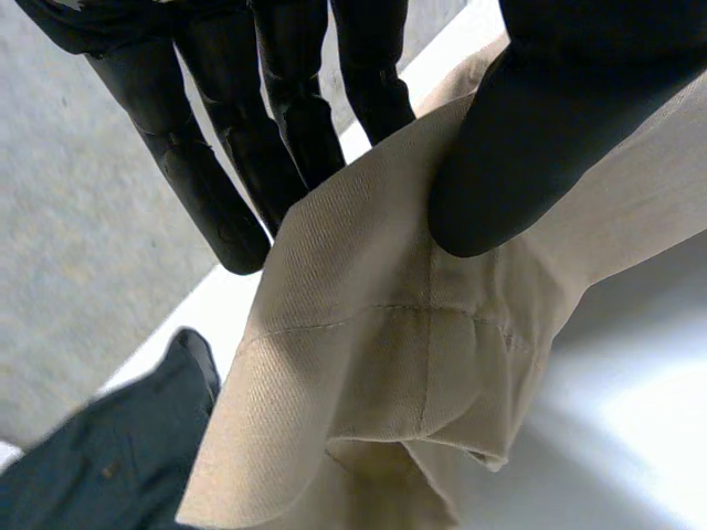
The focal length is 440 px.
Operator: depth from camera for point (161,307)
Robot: 71.6 cm
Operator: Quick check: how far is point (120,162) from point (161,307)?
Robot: 23.6 cm
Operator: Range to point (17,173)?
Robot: 59.1 cm
